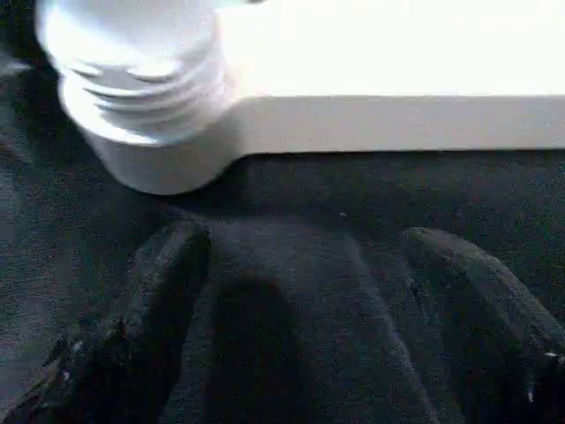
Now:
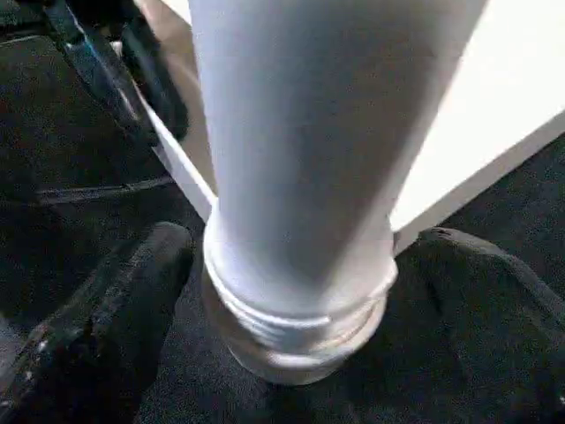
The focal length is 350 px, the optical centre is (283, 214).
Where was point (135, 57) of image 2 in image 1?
out of view
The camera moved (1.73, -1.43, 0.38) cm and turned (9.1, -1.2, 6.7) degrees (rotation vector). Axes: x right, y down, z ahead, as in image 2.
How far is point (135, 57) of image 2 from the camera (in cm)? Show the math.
In image 1: out of view, so can't triangulate
Depth by eye ≈ 17.8 cm
